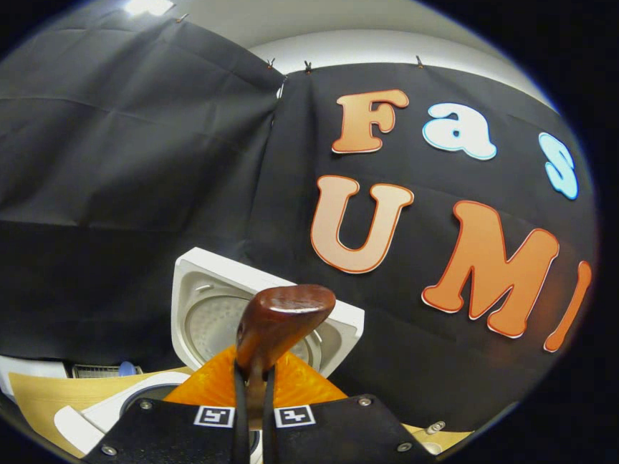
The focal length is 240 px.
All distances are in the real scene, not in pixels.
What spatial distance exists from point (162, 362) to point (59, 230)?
778 millimetres

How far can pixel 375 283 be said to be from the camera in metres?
0.614

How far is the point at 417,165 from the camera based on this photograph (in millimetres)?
560

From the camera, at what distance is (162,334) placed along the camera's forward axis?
73.2 centimetres

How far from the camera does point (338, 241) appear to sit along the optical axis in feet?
2.230

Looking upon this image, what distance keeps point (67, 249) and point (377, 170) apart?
983 mm

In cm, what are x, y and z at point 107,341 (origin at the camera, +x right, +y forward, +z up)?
(-70.3, 49.7, -46.6)

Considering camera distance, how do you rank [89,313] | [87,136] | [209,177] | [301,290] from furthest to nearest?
[209,177] > [89,313] > [87,136] > [301,290]

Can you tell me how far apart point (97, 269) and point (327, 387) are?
32.00 inches

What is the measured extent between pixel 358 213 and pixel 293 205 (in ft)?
0.821

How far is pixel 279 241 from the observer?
819 mm

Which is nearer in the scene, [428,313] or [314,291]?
[314,291]

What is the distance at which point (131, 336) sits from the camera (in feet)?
1.956

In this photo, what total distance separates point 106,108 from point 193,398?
0.866 meters

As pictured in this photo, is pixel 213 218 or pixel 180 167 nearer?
pixel 180 167

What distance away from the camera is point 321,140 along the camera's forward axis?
737mm

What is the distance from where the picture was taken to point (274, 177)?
34.20 inches

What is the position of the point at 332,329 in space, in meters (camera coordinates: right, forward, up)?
(0.028, 0.215, -0.110)

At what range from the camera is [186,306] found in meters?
0.247

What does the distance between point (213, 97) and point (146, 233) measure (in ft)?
2.296

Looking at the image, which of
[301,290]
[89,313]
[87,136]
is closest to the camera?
[301,290]

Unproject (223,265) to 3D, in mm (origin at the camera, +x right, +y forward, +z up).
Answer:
(-95, 241, -42)

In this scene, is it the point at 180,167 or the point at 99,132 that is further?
the point at 180,167
